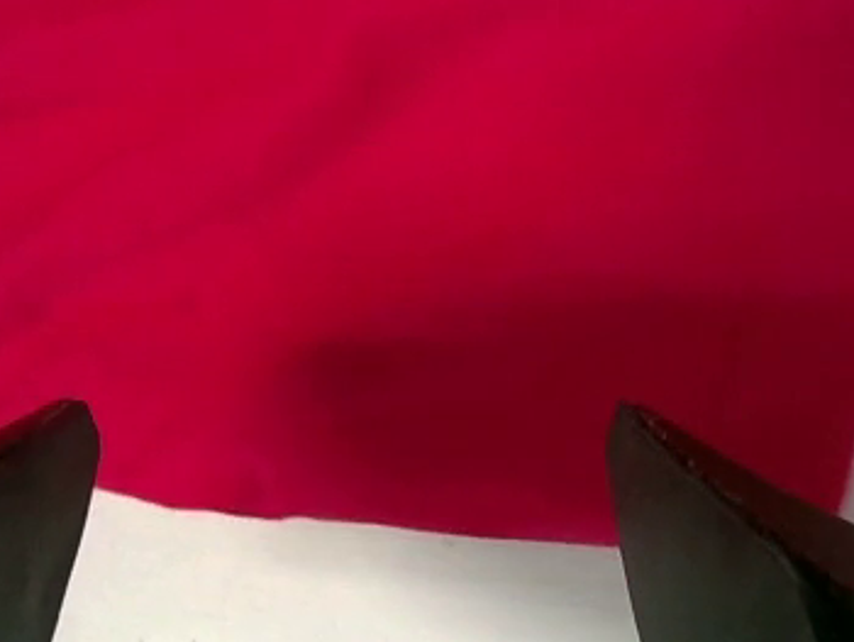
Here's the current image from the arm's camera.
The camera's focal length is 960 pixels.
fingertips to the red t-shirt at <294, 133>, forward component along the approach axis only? 7.5cm.
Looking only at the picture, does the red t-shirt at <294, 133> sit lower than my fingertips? No.
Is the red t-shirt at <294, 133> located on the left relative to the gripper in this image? Yes.
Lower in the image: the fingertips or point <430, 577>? Point <430, 577>.
